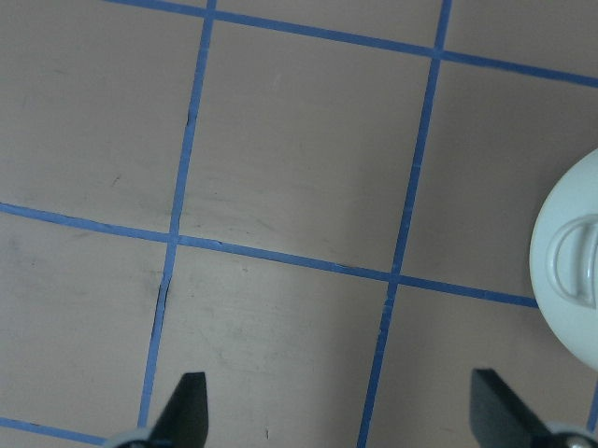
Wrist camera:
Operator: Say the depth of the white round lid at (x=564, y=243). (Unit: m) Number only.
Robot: 0.347
